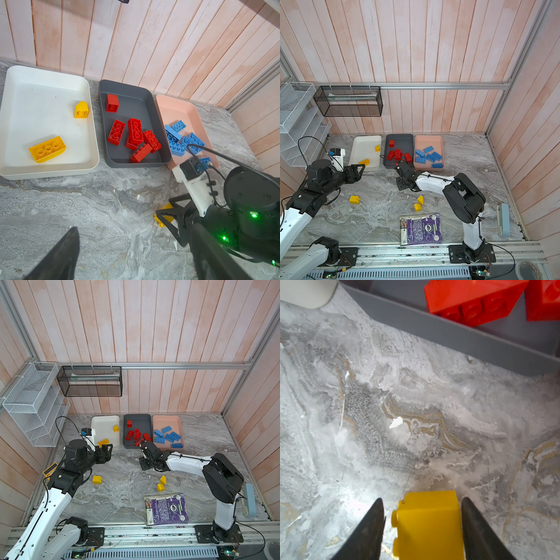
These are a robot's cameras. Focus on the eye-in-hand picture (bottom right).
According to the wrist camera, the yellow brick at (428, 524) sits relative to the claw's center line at 0.6 centimeters down.
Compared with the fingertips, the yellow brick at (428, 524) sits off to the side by 0.5 centimeters right.
